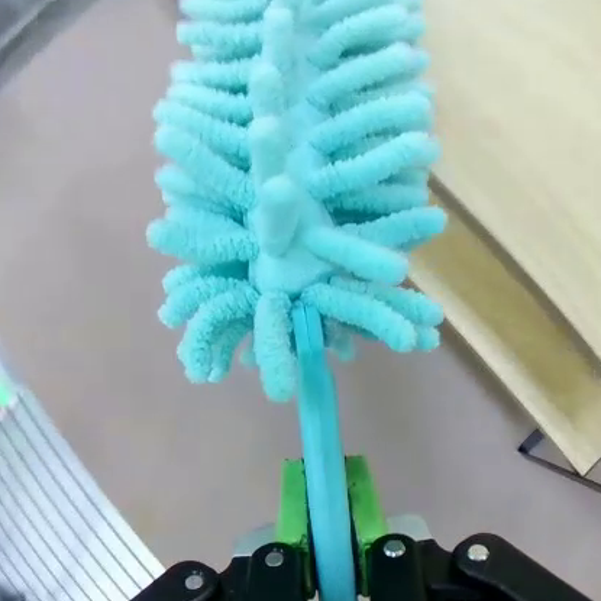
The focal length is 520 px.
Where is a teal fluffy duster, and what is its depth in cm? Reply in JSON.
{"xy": [294, 122], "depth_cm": 14.7}
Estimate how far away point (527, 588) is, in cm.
9.7
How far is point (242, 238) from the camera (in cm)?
15.3
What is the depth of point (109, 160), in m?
0.575
